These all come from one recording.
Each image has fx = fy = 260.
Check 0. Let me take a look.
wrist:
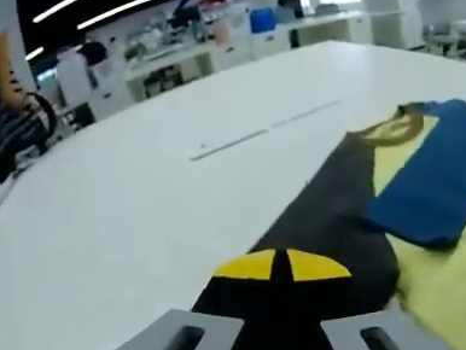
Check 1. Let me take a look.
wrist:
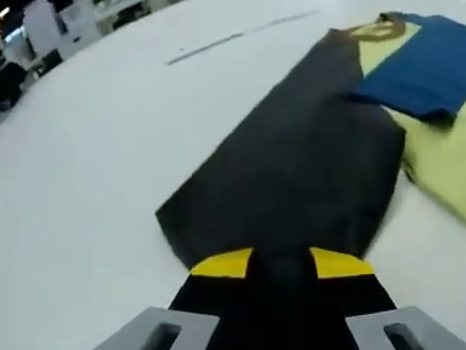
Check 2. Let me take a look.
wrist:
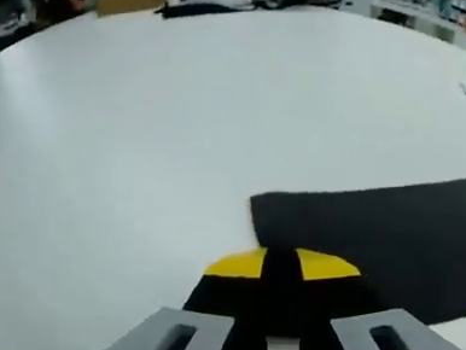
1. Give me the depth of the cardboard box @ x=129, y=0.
around 31 in
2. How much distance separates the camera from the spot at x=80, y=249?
around 5 in
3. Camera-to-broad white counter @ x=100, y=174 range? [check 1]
around 9 in
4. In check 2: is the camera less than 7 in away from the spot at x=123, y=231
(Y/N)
Y
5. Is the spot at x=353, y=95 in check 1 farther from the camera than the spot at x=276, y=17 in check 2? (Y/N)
N
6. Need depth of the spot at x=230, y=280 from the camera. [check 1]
around 4 in
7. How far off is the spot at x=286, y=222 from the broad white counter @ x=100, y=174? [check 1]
around 7 in
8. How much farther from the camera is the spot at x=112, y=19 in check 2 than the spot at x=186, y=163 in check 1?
22 in
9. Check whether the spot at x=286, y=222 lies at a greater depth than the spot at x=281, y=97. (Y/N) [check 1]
N
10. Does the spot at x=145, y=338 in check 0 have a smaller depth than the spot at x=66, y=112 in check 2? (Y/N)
Y
